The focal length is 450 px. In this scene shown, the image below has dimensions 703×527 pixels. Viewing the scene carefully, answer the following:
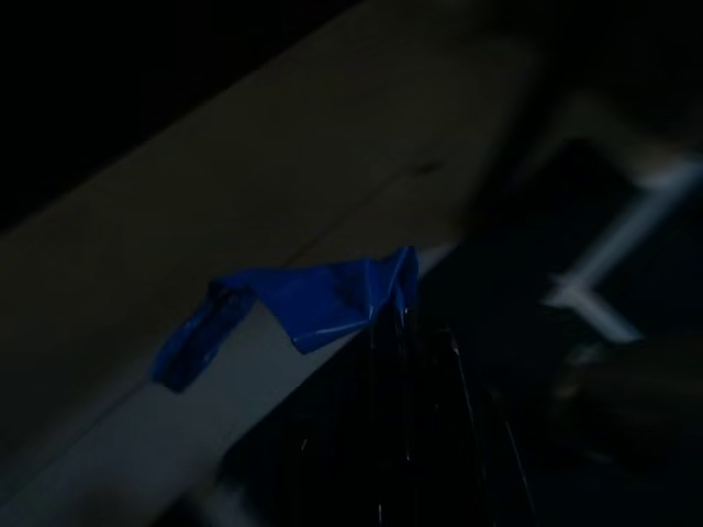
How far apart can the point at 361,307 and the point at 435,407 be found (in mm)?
24

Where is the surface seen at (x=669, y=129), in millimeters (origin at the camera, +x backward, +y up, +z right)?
(-874, 263, 614)

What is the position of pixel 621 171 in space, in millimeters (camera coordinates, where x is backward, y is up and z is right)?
(-873, 179, 519)

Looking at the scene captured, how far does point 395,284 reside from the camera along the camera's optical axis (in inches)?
4.24

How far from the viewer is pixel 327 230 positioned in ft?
2.765

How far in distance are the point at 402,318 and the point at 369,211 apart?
76.1 centimetres

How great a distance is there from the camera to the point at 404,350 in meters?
0.095

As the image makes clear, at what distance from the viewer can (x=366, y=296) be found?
0.093 m

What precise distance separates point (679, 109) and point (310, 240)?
752mm

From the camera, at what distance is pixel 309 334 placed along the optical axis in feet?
0.271

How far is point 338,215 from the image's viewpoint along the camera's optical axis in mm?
853

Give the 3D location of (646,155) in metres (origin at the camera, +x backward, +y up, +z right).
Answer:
(-0.896, 0.216, 0.583)

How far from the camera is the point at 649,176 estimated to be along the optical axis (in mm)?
863

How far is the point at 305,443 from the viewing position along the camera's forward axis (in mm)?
83

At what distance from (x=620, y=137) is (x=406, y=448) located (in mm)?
1024

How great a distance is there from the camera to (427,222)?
84.8 cm
